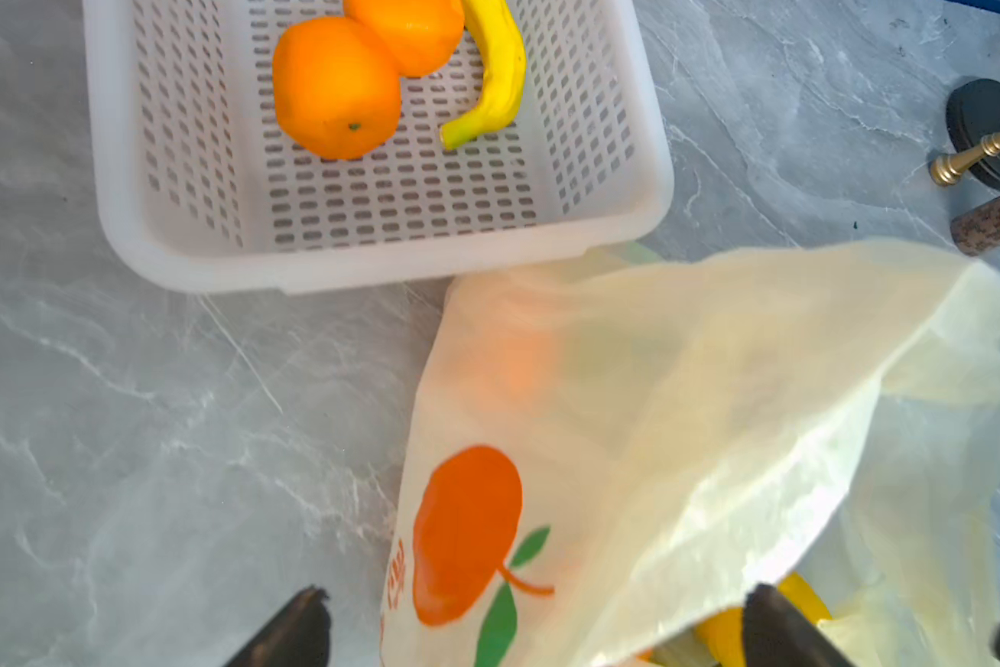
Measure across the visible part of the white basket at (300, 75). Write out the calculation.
True span ≈ 26.9 cm
Edges: (89, 88), (644, 56)
Span in the image = √((644 − 89)² + (88 − 56)²) = 556 px
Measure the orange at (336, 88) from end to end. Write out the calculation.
True span ≈ 6.8 cm
Edges: (274, 92), (400, 84)
Span in the image = √((400 − 274)² + (92 − 84)²) = 126 px
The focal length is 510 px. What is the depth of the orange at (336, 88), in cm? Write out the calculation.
Distance = focal length × true span / span in the image = 510 × 6.8 / 126 = 27.5 cm
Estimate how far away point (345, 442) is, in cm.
30.5
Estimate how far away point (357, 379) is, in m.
0.315
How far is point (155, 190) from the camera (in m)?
0.215
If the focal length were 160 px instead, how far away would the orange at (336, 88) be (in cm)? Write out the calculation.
Distance = focal length × true span / span in the image = 160 × 6.8 / 126 = 8.6 cm
